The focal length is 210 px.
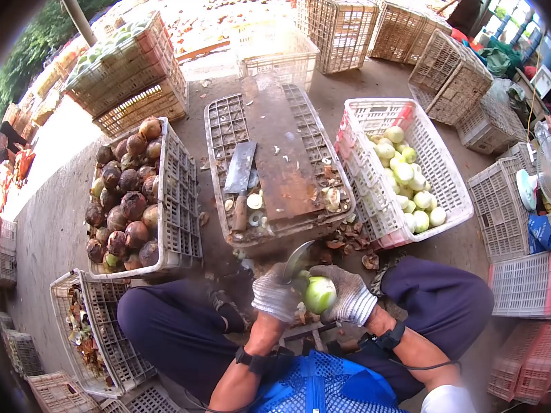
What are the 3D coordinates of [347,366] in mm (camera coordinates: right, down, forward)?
(138, 312, 310)

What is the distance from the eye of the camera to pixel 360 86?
1049mm

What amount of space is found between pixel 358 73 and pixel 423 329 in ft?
4.456

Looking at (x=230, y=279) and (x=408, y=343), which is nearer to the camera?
(x=408, y=343)

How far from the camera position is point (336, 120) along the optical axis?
0.937 meters

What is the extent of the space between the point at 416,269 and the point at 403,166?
0.372 m

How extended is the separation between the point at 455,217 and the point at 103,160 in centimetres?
135.9

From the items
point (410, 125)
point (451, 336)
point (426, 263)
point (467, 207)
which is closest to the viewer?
point (451, 336)

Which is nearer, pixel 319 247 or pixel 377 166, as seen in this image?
pixel 377 166

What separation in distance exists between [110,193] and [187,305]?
44.2 centimetres

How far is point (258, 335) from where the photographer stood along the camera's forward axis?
12.15 inches

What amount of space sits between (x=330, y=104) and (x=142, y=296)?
111.1 cm

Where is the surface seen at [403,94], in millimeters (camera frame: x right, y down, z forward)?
(782, -715, 1007)

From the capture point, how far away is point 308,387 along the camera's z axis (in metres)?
0.217

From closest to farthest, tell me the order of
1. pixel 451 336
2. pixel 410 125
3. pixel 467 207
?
pixel 451 336
pixel 467 207
pixel 410 125

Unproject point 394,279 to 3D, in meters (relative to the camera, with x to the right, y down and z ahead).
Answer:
(0.371, 0.225, 0.560)

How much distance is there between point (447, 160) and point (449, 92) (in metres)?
0.549

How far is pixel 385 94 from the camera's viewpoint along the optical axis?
3.331 ft

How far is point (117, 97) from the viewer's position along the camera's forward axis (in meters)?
0.700

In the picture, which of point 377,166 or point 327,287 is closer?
point 327,287

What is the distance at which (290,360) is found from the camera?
1.038 ft

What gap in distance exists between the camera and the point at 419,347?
9.66 inches

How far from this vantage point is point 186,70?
1113 millimetres
